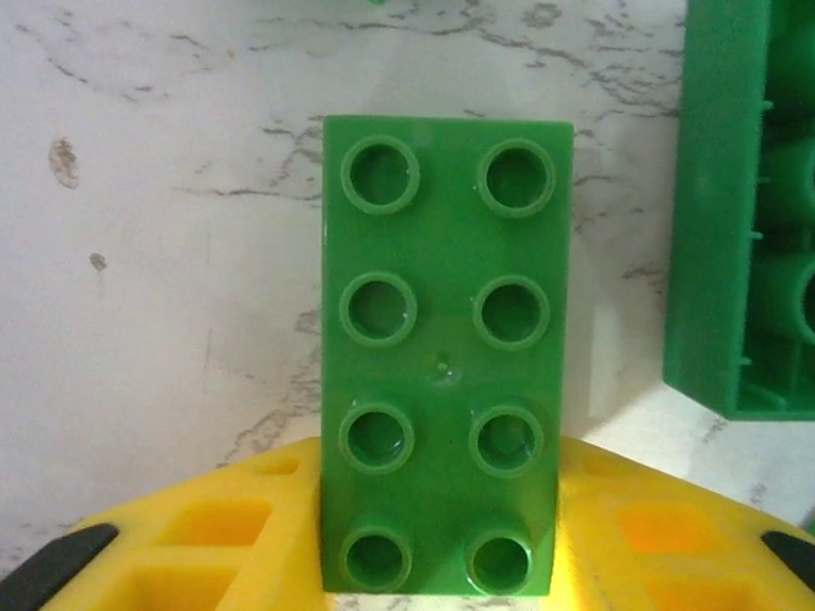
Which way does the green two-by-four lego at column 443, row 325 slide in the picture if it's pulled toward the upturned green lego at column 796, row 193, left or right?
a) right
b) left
a
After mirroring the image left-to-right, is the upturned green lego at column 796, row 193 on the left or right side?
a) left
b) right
a
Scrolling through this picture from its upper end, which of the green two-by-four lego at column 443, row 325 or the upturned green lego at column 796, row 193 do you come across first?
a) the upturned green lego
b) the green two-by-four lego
a
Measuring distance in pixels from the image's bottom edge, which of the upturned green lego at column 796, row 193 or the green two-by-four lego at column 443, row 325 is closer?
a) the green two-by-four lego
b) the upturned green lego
a
